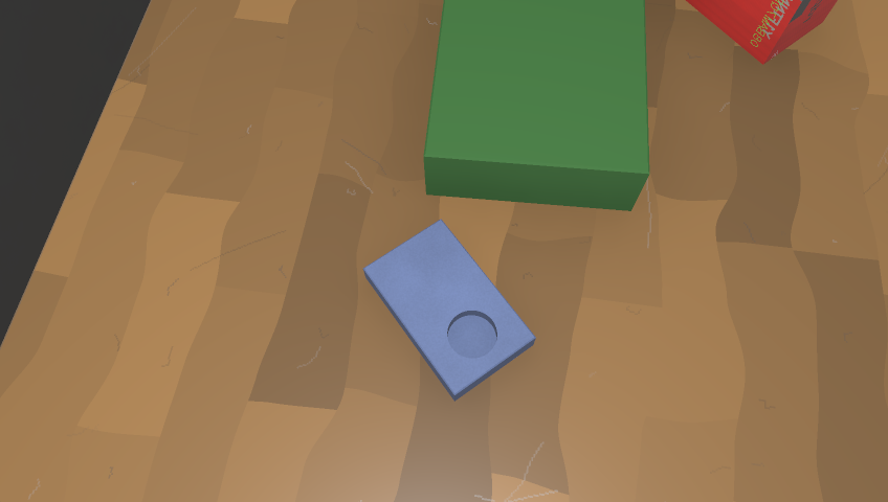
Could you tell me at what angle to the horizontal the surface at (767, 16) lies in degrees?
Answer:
90 deg
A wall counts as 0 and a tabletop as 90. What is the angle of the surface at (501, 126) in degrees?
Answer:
90 deg
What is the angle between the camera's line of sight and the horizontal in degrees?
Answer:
65 deg
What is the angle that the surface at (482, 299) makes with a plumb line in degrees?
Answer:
90 deg
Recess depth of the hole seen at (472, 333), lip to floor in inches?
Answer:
0.2 inches
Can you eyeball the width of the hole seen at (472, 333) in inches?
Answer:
0.8 inches
